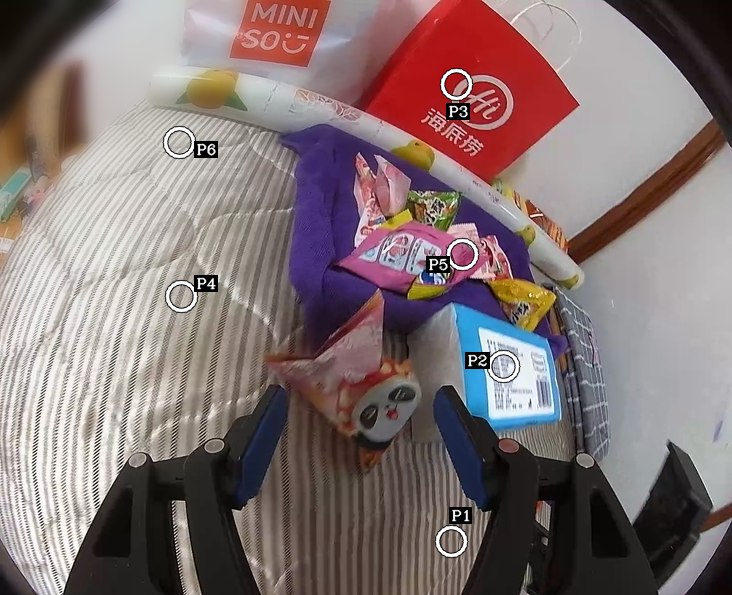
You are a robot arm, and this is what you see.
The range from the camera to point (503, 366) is 18 cm.
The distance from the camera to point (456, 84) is 24 cm.
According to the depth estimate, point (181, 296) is 15 cm from the camera.
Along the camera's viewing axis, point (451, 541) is 17 cm out.
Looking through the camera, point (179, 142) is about 19 cm away.
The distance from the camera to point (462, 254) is 22 cm.
